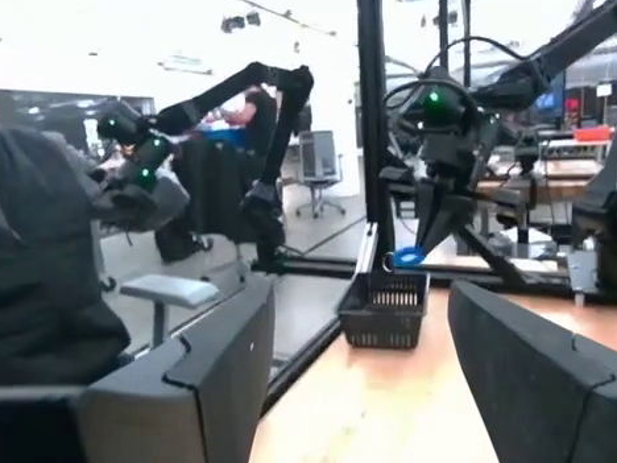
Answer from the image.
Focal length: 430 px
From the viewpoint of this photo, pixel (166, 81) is 4.478 m away.
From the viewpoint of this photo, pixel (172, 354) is 0.069 m away.
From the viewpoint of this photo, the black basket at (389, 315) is 0.506 m away.
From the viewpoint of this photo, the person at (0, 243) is 0.640 m away.
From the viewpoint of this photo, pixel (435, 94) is 0.502 m away.
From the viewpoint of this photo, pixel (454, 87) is 0.502 m away.
